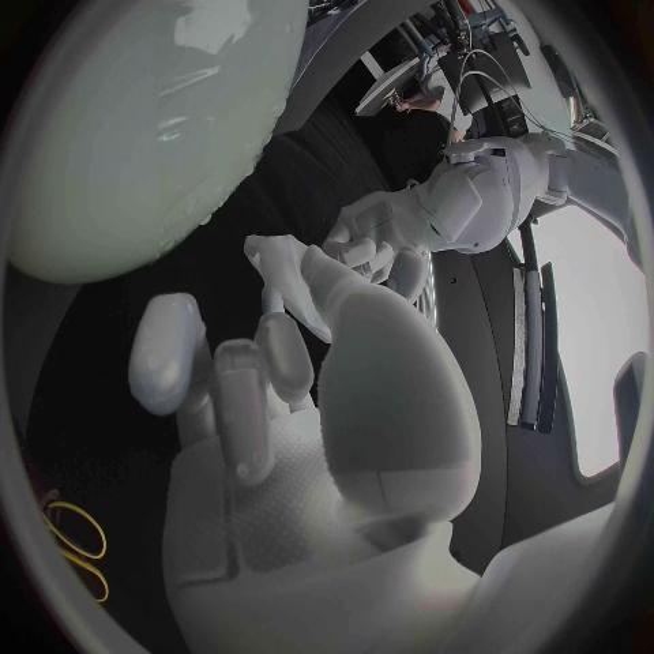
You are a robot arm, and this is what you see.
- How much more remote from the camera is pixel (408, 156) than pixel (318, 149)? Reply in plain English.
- Looks like 0.782 metres.
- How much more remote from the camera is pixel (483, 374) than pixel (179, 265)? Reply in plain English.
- Looks like 0.625 metres.
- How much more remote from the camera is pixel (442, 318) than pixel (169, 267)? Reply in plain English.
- Looks like 1.219 metres.
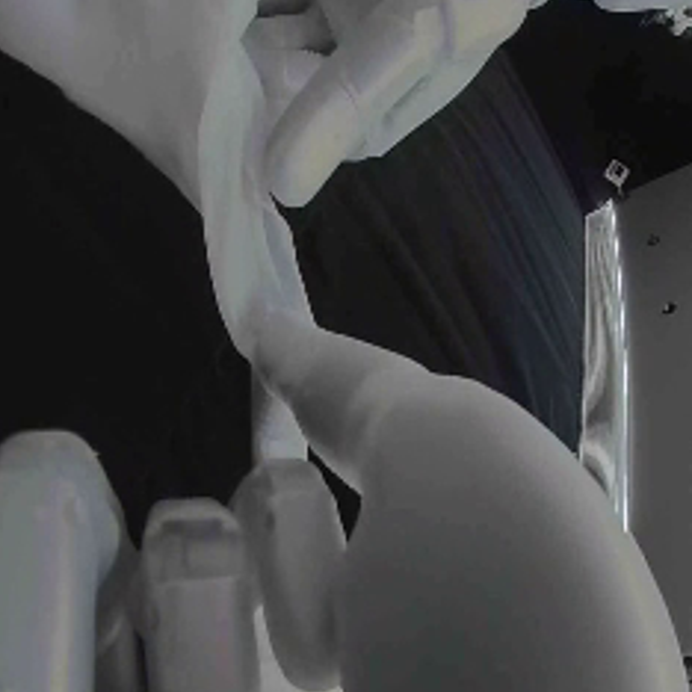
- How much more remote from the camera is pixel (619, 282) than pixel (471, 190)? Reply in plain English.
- Looks like 0.605 metres.
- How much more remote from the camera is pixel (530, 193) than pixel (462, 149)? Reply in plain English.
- Looks like 0.420 metres.
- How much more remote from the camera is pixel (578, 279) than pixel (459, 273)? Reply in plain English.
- Looks like 0.906 metres.
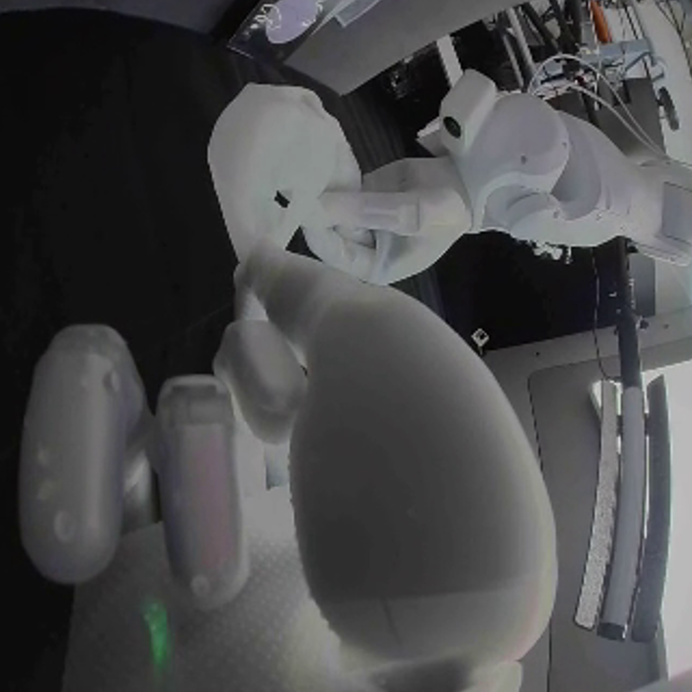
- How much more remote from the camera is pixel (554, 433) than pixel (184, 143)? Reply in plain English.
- Looks like 1.092 metres.
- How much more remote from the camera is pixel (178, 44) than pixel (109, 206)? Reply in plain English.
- Looks like 0.122 metres.
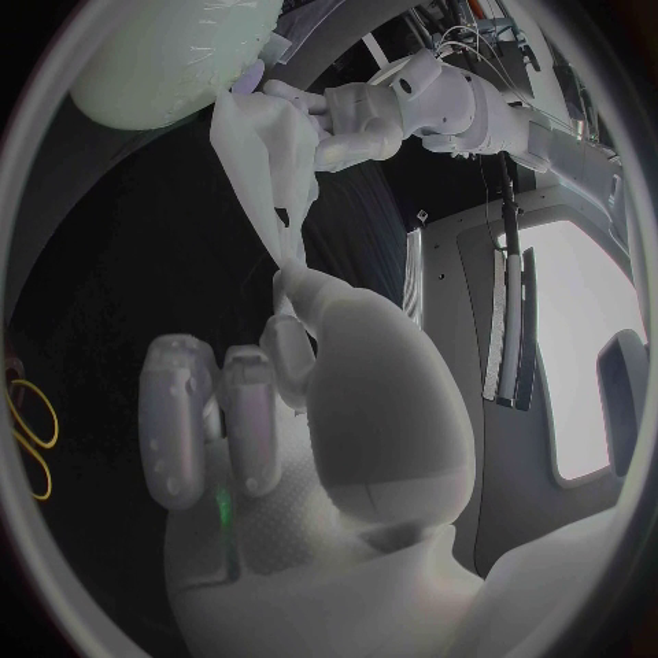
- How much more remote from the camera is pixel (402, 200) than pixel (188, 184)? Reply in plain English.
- Looks like 2.000 metres.
